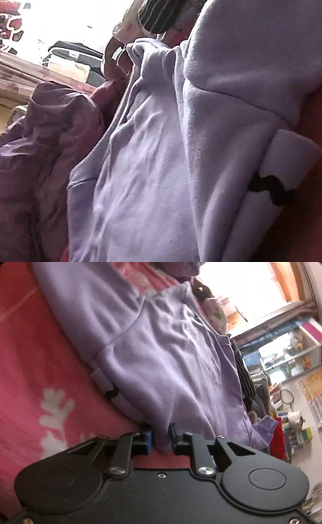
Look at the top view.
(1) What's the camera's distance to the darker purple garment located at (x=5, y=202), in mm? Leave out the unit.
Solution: 761
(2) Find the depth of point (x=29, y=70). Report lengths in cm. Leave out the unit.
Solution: 223.8
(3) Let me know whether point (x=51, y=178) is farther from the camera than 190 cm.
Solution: Nope.
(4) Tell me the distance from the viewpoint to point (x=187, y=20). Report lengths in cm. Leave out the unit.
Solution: 40.2
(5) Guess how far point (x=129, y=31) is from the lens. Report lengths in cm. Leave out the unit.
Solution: 80.1
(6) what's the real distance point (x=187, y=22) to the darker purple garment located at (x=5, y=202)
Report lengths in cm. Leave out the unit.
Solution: 67.1
